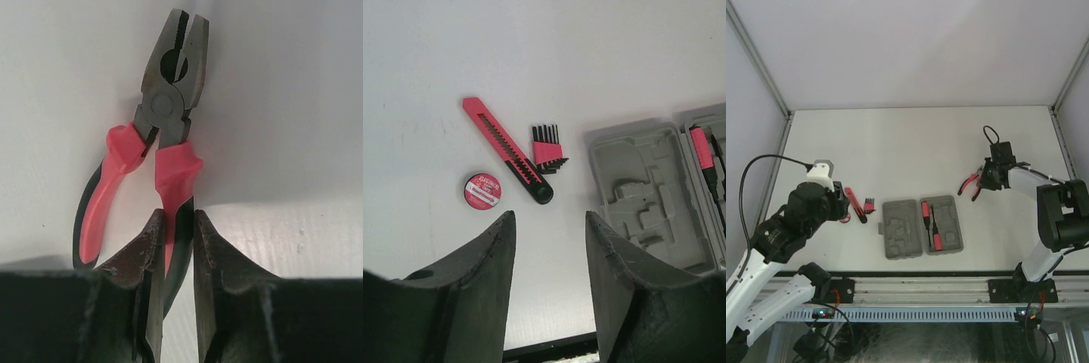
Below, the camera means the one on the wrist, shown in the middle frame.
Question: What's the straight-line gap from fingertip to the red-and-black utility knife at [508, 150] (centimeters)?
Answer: 21.7 centimeters

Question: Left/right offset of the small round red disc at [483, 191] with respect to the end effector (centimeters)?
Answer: Left by 7.9 centimeters

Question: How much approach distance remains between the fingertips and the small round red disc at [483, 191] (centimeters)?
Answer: 12.9 centimeters

